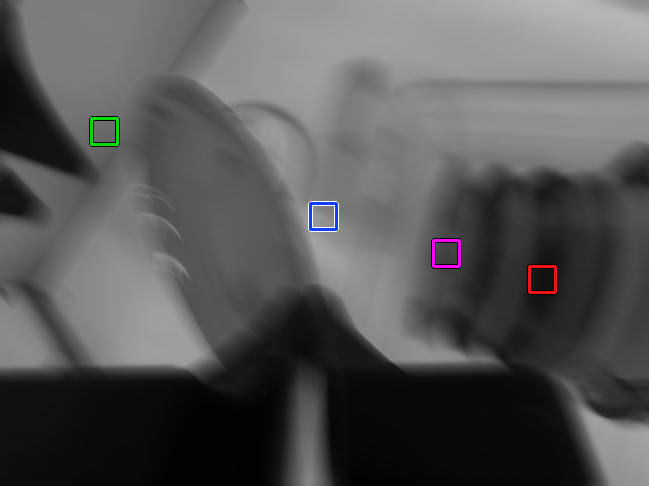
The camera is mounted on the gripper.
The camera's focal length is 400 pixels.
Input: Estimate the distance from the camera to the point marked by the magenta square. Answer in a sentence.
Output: I'd say 28.9 cm.
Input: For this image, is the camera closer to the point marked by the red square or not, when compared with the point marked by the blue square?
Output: yes
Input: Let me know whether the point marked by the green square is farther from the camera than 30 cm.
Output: yes
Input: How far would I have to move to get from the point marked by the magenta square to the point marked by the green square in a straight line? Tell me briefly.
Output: Estimated: 62.2 cm.
